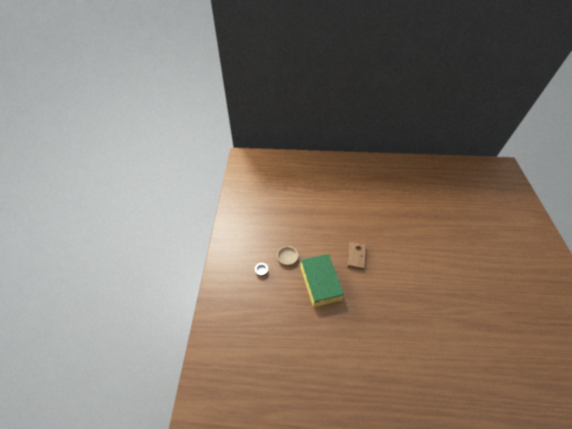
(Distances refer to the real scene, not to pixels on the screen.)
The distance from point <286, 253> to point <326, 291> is 0.155 metres.
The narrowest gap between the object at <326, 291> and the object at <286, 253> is 0.015 metres.
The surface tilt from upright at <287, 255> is 90°.
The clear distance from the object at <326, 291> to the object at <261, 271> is 0.083 metres.
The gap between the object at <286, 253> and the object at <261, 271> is 0.034 metres.
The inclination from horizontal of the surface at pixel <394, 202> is 0°.
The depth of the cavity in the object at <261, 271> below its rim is 0.011 metres.
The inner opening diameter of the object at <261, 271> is 0.025 metres.
